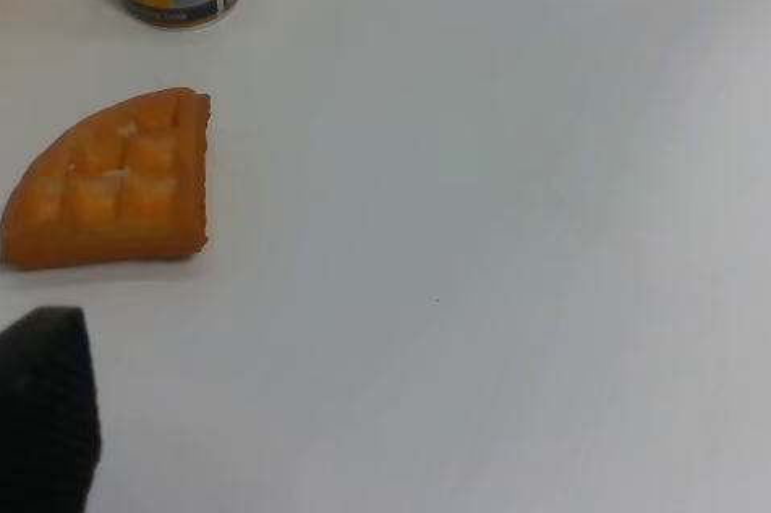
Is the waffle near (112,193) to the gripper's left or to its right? Left.
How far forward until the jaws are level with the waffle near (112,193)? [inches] Roughly 11.0 inches.
